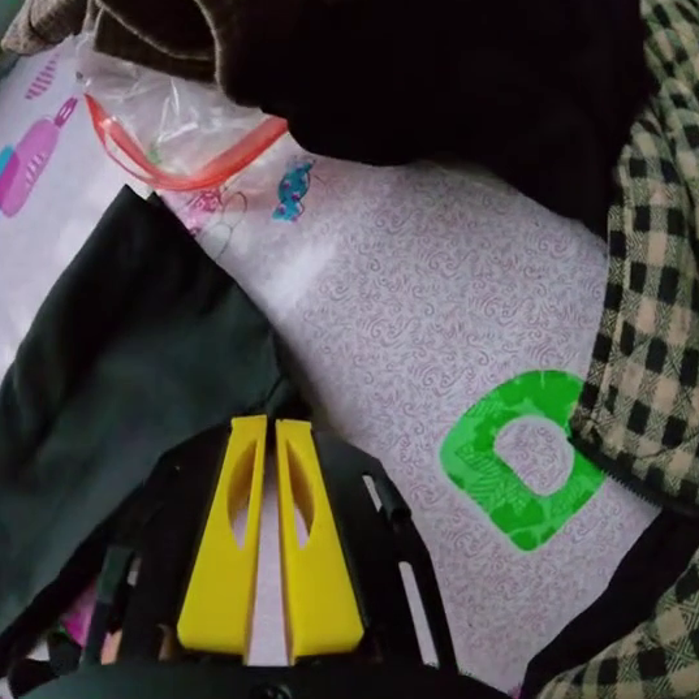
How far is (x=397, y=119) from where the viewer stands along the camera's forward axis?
16.4 cm

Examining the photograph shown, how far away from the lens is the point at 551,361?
0.18 meters

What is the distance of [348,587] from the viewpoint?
61mm

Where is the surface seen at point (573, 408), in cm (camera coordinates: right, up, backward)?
(11.7, -2.5, -17.2)

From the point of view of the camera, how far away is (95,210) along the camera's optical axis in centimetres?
25.6

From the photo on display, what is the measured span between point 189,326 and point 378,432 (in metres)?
0.14

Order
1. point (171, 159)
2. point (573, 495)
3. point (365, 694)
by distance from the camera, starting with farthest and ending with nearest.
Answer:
1. point (171, 159)
2. point (573, 495)
3. point (365, 694)

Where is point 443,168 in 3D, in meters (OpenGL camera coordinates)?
(0.056, 0.103, -0.198)

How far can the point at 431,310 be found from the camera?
19.2 centimetres

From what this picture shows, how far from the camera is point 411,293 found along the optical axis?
0.640ft

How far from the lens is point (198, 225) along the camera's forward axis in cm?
22.8

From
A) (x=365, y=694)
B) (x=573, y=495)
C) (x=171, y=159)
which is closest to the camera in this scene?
(x=365, y=694)

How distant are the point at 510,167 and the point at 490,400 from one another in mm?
122

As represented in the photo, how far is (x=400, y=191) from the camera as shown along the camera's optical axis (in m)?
0.20

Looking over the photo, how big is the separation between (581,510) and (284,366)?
0.18 m

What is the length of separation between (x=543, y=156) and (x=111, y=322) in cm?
28.4

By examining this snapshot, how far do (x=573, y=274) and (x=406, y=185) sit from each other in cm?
10.1

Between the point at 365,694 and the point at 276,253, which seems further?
the point at 276,253

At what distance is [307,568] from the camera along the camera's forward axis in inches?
2.50

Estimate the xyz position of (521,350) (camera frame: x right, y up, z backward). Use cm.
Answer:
(8.8, 0.2, -18.0)

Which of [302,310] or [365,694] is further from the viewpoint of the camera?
[302,310]

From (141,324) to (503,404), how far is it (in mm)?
231
